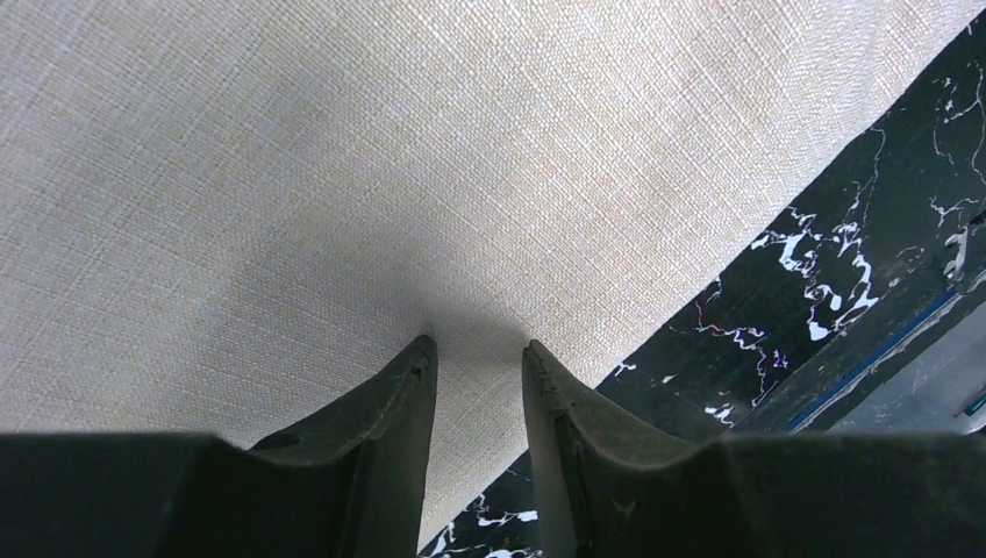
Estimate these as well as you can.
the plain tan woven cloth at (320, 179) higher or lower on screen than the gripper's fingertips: Higher.
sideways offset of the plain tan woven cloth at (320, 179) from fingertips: 32 mm to the left.
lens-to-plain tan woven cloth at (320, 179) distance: 106 mm.
